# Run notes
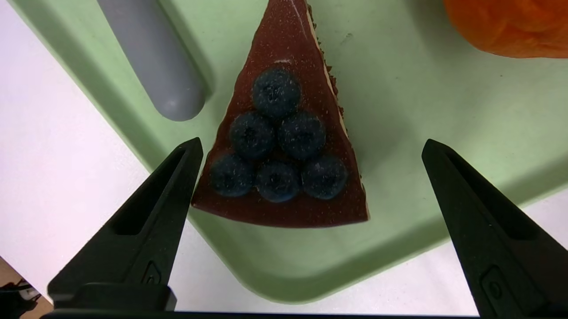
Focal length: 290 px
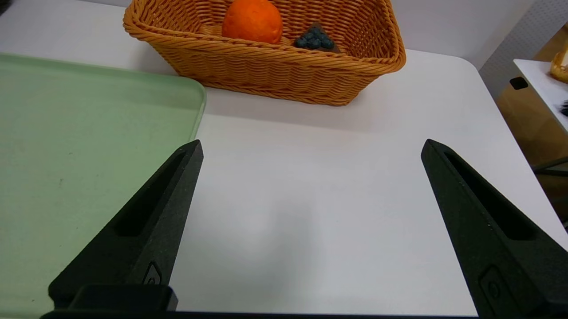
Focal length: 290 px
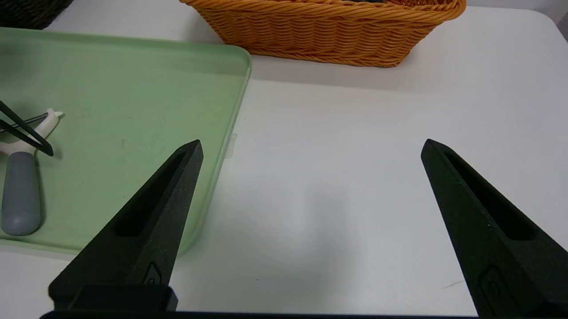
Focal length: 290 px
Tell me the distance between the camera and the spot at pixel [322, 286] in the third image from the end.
About 16.7 cm
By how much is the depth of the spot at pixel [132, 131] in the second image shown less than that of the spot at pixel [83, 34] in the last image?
6.9 cm
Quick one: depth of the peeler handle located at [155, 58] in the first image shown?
About 12.3 cm
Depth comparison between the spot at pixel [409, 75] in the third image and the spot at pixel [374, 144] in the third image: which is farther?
The spot at pixel [409, 75] in the third image
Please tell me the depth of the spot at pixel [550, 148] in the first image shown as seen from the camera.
About 14.1 cm
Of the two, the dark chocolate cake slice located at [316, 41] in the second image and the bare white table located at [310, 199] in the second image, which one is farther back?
The dark chocolate cake slice
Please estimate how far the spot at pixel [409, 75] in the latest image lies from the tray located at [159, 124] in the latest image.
About 29.6 cm
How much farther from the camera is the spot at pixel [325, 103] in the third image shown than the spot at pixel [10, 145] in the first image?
16.7 cm
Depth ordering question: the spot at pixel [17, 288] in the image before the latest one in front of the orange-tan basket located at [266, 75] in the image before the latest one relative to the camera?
Yep
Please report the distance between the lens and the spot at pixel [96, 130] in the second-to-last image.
About 30.6 cm
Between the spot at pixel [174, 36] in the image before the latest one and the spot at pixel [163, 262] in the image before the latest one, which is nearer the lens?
The spot at pixel [163, 262] in the image before the latest one
